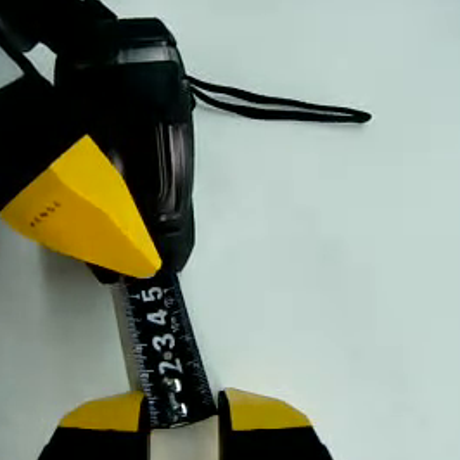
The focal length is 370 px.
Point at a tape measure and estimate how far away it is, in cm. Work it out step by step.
Location: (165, 355)
Edge pixels: (129, 360), (194, 340)
Size in pixels = √((194 - 129)² + (360 - 340)²) = 68 px
True size ≈ 2.4 cm
Distance = focal length × true size / size in pixels = 370 × 2.4 / 68 = 13.1 cm
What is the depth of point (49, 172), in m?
0.08
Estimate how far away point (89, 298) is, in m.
0.14
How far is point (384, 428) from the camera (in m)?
0.12
